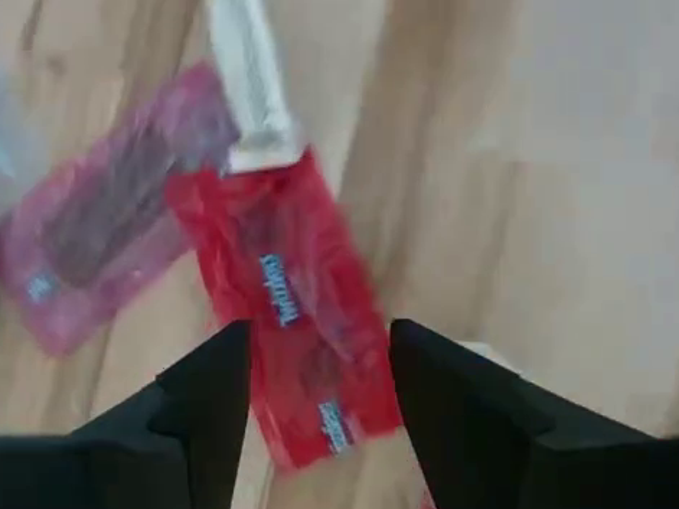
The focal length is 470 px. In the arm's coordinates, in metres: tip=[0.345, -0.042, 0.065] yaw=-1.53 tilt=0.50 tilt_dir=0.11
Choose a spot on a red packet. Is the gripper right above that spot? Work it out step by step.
Red packet: at (287, 317)
Where the gripper would land: (319, 341)
Offset right in the picture ≈ -0.011 m
Offset up in the picture ≈ 0.008 m
Picture right, in the arm's axes = (cos(yaw), sin(yaw)) = (cos(-1.53), sin(-1.53)) = (0.041, -0.999)
Picture up, in the arm's axes = (-sin(yaw), cos(yaw)) = (0.999, 0.041)
Move = offset right * picture right + offset up * picture up = -0.011 * (0.041, -0.999) + 0.008 * (0.999, 0.041) = (0.008, 0.011) m
New position = tip + move = (0.345, -0.042) + (0.008, 0.011) = (0.353, -0.031) m
Length of the move = sqrt(0.008^2 + 0.011^2) = 0.014 m
Lined up (within 0.02 m)? 0.014 < 0.02, so yes
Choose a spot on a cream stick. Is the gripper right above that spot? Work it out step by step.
Cream stick: at (248, 80)
Where the gripper would land: (319, 341)
Offset right in the picture ≈ -0.023 m
Offset up in the picture ≈ 0.089 m
Picture right, in the arm's axes = (cos(yaw), sin(yaw)) = (cos(-1.53), sin(-1.53)) = (0.041, -0.999)
Picture up, in the arm's axes = (-sin(yaw), cos(yaw)) = (0.999, 0.041)
Move = offset right * picture right + offset up * picture up = -0.023 * (0.041, -0.999) + 0.089 * (0.999, 0.041) = (0.088, 0.027) m
New position = tip + move = (0.345, -0.042) + (0.088, 0.027) = (0.433, -0.015) m
Length of the move = sqrt(0.088^2 + 0.027^2) = 0.092 m
Lined up (within 0.02 m)? 0.092 >= 0.02, so no
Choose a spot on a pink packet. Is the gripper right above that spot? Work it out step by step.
Pink packet: at (100, 229)
Where the gripper would land: (319, 341)
Offset right in the picture ≈ -0.077 m
Offset up in the picture ≈ 0.039 m
Picture right, in the arm's axes = (cos(yaw), sin(yaw)) = (cos(-1.53), sin(-1.53)) = (0.041, -0.999)
Picture up, in the arm's axes = (-sin(yaw), cos(yaw)) = (0.999, 0.041)
Move = offset right * picture right + offset up * picture up = -0.077 * (0.041, -0.999) + 0.039 * (0.999, 0.041) = (0.036, 0.079) m
New position = tip + move = (0.345, -0.042) + (0.036, 0.079) = (0.381, 0.037) m
Length of the move = sqrt(0.036^2 + 0.079^2) = 0.087 m
Lined up (within 0.02 m)? 0.087 >= 0.02, so no
